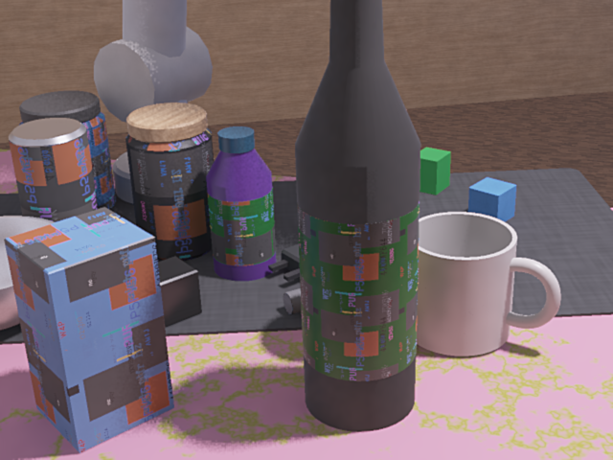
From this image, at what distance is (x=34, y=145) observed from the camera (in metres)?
0.759

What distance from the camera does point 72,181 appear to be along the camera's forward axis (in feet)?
2.565

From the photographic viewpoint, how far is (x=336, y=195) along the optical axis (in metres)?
0.525

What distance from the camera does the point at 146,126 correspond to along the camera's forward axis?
765mm

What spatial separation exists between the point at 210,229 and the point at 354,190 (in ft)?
1.046

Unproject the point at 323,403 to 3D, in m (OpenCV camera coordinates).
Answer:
(0.011, 0.114, 0.596)

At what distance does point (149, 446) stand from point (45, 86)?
3.229 m

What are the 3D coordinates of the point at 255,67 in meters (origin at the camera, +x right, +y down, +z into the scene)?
(-0.209, -0.663, 3.706)

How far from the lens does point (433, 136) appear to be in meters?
3.563

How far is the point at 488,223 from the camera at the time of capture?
27.32 inches

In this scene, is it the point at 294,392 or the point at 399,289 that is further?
the point at 294,392

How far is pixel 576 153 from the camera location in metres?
3.343

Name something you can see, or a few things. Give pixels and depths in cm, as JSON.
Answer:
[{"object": "mug", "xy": [474, 286], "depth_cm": 64.1}, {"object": "box", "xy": [92, 325], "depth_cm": 55.8}]

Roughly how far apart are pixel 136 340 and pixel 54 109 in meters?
0.355

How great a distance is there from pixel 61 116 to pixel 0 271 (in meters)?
0.162

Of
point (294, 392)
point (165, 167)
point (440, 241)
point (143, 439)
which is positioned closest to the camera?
point (143, 439)

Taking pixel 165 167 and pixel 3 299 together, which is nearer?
pixel 3 299

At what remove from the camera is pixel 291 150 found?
11.383 feet
